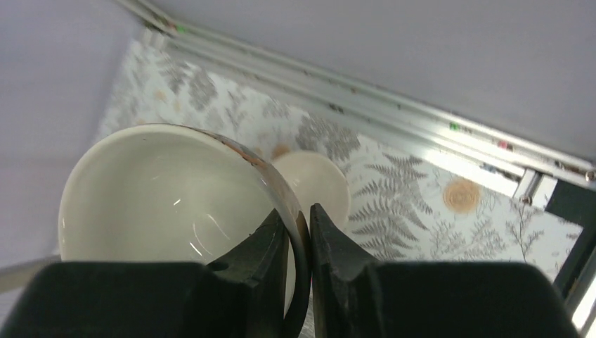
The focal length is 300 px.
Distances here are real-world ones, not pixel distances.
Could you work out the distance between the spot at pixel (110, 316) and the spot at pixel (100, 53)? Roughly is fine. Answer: around 24 in
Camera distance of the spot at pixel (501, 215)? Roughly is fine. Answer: around 14 in
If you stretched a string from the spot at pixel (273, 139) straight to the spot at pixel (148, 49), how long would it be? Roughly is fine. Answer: around 11 in
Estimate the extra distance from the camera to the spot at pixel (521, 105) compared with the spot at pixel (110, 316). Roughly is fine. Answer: around 11 in
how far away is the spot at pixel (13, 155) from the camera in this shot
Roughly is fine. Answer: around 18 in
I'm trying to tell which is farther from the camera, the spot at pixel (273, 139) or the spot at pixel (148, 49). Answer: the spot at pixel (148, 49)
